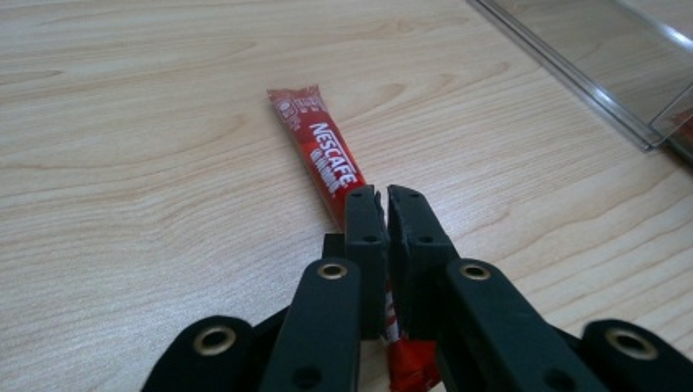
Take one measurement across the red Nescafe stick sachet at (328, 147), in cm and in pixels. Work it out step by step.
Physical size ≈ 1.7 cm
Edge pixels: (304, 160), (342, 140)
Apparent size = √((342 - 304)² + (160 - 140)²) = 43 px
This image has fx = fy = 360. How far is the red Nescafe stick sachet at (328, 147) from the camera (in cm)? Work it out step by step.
Distance = focal length · physical size / apparent size = 360 · 1.7 / 43 = 14.2 cm
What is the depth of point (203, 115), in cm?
16.8
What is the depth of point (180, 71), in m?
0.185
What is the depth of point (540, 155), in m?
0.182
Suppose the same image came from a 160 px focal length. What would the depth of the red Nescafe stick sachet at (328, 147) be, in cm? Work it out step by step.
Distance = focal length · physical size / apparent size = 160 · 1.7 / 43 = 6.3 cm
